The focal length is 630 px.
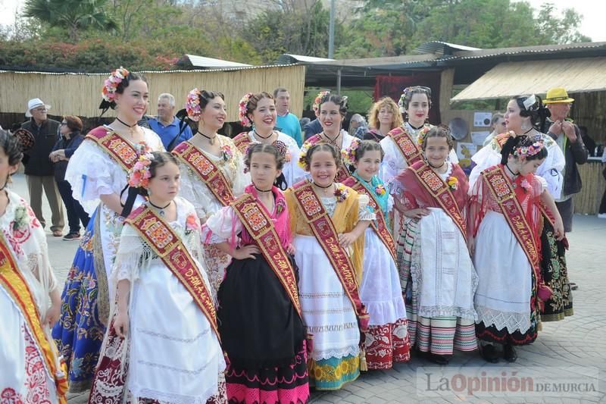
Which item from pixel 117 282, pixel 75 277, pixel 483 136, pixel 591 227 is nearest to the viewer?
pixel 117 282

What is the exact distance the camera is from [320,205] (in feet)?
13.3

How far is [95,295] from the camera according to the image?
3.80 metres

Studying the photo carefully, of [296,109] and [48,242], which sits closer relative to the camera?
[48,242]

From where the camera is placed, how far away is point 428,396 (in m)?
4.05

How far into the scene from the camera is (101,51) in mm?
21219

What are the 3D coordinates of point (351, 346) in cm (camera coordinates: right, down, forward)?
(31, 94, 407)

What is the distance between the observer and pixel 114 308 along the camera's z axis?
11.4 ft

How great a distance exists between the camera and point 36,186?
31.9 ft

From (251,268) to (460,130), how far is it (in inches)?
429

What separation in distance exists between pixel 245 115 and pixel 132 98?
1.19 m

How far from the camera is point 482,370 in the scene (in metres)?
4.51

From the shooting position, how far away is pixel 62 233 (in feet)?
32.1

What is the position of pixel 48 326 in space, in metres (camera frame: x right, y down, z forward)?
(-1.25, 0.61, 3.07)

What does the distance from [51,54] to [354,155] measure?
62.8ft

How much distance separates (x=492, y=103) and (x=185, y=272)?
74.5 ft

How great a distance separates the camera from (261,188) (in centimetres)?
379

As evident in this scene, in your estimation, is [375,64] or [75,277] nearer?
[75,277]

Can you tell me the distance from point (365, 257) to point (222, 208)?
3.67 feet

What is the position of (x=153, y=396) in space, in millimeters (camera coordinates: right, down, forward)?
(-750, 972, 3143)

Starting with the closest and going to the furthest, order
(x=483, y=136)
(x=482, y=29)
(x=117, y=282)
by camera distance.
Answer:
(x=117, y=282) < (x=483, y=136) < (x=482, y=29)

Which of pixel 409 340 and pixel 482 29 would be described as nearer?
pixel 409 340

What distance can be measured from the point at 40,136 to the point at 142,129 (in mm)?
6137
